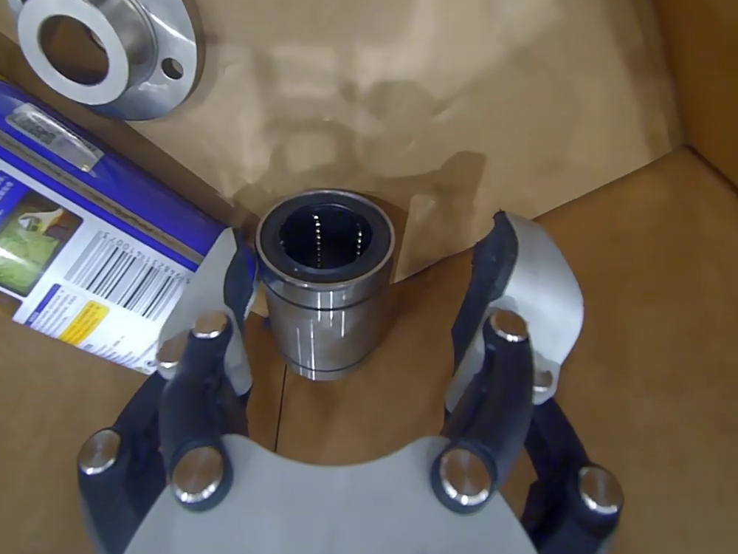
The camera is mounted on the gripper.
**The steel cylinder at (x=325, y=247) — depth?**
Maybe 5.4 inches.

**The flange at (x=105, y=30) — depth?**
Maybe 3.5 inches.

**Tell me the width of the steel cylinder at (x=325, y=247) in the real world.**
Probably around 1.7 inches.

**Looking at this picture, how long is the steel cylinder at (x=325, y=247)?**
I'd say 3.0 inches.

